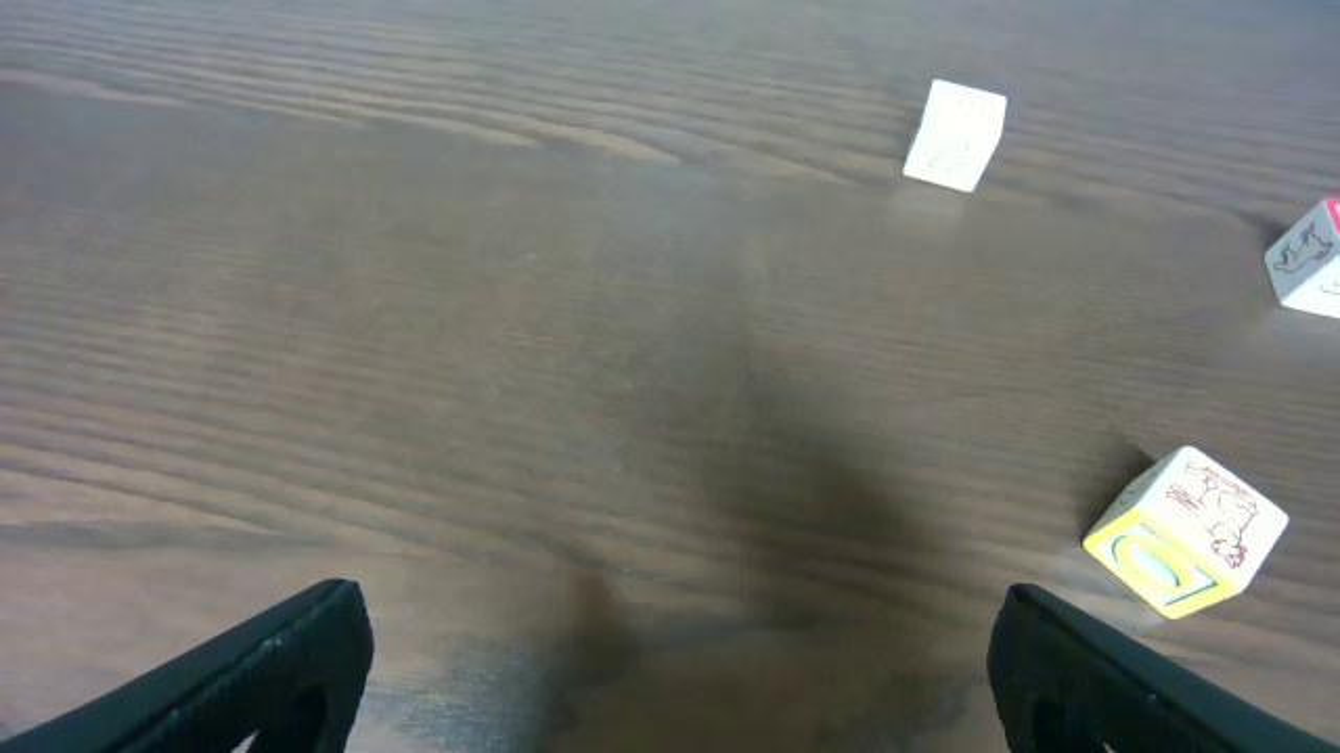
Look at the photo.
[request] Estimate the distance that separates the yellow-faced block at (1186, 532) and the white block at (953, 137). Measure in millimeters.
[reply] about 165 mm
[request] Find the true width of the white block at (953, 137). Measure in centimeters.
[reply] about 3.0 cm
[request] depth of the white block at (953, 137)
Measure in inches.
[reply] about 10.5 in
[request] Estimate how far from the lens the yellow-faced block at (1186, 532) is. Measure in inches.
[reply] about 6.9 in
